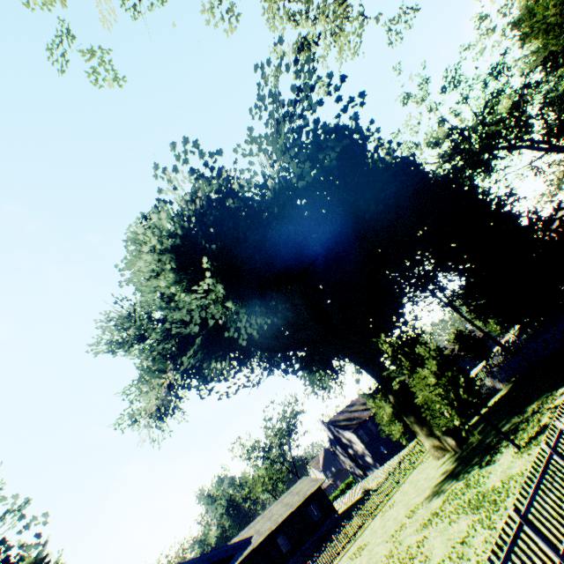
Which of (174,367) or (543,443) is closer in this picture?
(543,443)

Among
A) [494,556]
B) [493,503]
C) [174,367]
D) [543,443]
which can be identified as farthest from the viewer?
[174,367]

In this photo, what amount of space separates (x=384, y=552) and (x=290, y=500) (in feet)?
88.0

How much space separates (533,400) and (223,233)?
906 inches

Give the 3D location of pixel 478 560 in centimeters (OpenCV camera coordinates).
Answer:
(593, 844, 853)

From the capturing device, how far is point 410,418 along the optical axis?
23734mm

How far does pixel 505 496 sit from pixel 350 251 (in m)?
19.8

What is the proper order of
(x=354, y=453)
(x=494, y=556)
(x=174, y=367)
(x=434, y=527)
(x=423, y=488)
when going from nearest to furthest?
(x=494, y=556)
(x=434, y=527)
(x=423, y=488)
(x=174, y=367)
(x=354, y=453)

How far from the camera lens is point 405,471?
27.2 meters

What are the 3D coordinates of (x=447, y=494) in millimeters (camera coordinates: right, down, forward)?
(8597, 11073, 14672)

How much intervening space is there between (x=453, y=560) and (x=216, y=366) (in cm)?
1605

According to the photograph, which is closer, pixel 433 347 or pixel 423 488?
pixel 433 347

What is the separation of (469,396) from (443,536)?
569cm

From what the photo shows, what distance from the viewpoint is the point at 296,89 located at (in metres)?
14.8

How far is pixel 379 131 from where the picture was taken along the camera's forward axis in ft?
51.2

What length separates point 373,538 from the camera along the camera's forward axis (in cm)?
1883

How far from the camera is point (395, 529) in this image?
16.9 m

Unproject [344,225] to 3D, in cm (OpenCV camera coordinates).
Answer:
(453, -414, 2055)

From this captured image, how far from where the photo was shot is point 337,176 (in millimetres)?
17672

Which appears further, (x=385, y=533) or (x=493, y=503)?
(x=385, y=533)

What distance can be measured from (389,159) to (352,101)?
748 inches

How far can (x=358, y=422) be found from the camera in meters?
50.6

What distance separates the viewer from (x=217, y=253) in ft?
55.8
